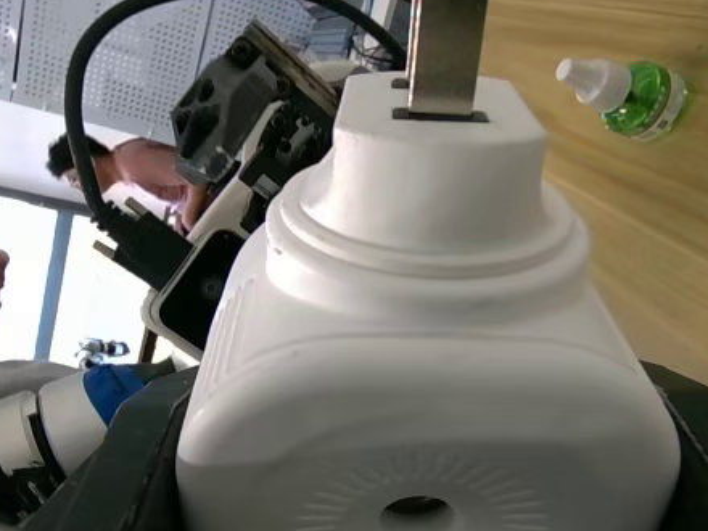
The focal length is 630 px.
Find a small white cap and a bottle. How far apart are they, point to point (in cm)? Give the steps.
Small white cap: pixel (599, 82), depth ≈ 35.2 cm
Bottle: pixel (639, 98), depth ≈ 36.5 cm
Offset across the image ≈ 3.0 cm
Depth offset = 36.5 - 35.2 = 1.3 cm
Total distance = √(offset across the image² + depth offset²) = √(3.0² + 1.3²) = 3.3 cm
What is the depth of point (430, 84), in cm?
6.6
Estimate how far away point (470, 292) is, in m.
0.064
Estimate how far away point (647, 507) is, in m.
0.069
